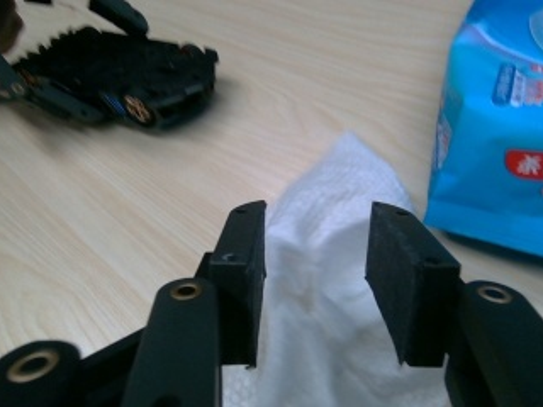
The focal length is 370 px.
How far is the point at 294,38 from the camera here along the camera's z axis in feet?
0.959

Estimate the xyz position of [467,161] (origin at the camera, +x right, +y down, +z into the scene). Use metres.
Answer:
(0.073, -0.016, 0.136)

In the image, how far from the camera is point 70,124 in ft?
0.883

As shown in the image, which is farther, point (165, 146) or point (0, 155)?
point (0, 155)

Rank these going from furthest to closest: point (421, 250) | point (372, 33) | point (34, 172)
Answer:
point (372, 33), point (34, 172), point (421, 250)

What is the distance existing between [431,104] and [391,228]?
165mm

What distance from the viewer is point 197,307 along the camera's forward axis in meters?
0.064

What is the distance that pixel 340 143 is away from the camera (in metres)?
0.214

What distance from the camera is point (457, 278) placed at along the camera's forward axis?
0.225 feet

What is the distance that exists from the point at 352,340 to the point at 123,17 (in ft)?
0.822

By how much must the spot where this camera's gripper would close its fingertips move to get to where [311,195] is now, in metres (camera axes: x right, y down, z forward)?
(0.009, -0.011, 0.082)

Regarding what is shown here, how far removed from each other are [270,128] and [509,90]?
0.433 feet

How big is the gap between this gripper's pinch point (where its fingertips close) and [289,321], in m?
0.060

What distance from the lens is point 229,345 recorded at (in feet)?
0.252

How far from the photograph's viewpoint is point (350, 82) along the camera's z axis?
0.810ft

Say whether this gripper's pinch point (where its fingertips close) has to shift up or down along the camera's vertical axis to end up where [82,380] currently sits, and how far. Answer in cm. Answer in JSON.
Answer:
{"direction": "down", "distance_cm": 2.1}

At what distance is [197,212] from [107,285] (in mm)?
56

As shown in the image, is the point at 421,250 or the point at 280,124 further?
the point at 280,124

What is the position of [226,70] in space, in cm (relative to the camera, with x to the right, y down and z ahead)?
(-3.4, -10.1, 28.0)

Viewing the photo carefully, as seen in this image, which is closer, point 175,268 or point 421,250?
point 421,250

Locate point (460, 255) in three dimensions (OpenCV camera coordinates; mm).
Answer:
(83, 23, 160)

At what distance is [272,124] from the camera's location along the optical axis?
9.18 inches

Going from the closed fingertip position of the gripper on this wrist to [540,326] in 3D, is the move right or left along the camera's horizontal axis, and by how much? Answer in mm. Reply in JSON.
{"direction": "right", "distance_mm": 30}

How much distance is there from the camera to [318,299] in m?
0.159

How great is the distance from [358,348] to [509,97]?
11.1 cm

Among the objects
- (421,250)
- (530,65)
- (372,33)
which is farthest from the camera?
(372,33)
